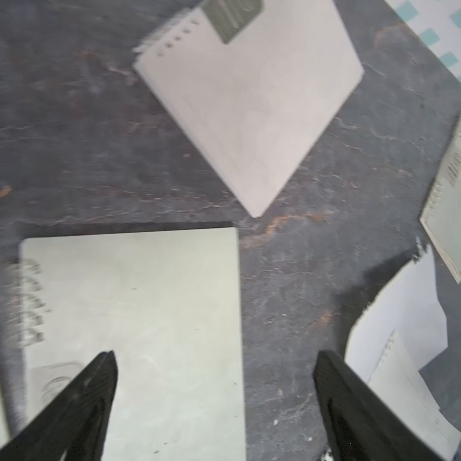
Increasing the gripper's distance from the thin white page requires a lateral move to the right.
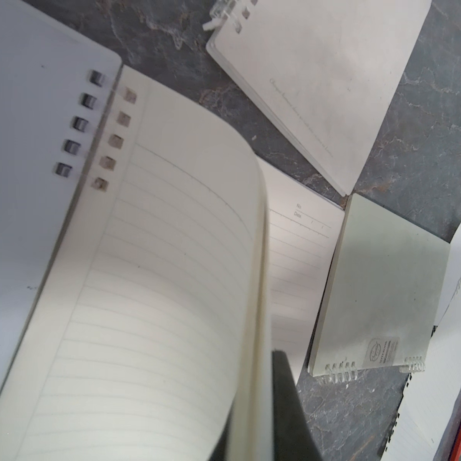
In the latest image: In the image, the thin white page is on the right.
